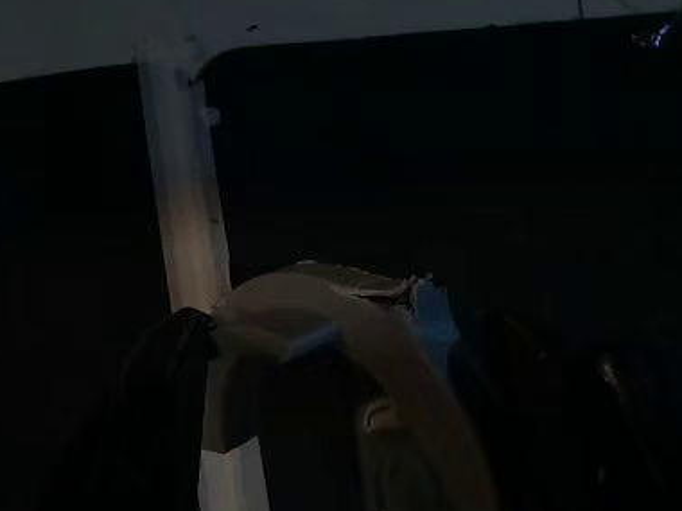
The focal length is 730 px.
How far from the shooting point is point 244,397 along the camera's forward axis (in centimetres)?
11.5

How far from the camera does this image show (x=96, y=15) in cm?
64.7

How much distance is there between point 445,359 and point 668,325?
2.177 feet

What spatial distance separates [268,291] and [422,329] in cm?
2.6

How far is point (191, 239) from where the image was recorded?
0.654 m

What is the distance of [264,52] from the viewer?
0.655m

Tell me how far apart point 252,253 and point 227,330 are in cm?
55.7

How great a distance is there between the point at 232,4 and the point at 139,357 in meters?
0.615

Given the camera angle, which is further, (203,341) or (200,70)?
(200,70)

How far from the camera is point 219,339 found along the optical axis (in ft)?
0.349

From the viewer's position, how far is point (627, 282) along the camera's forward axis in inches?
26.87

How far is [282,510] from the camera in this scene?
0.675 meters

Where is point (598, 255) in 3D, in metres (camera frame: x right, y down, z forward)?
(0.232, 0.000, 0.680)

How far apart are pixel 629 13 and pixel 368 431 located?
2.220ft

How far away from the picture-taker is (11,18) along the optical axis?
644mm

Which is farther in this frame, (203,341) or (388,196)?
(388,196)

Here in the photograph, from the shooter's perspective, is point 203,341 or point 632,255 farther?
point 632,255

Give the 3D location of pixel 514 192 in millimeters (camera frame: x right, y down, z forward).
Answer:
(155, -57, 672)

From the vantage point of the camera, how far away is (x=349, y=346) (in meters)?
0.095

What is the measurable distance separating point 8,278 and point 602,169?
0.551m

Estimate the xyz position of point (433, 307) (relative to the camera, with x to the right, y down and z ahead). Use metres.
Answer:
(0.012, 0.007, 0.094)
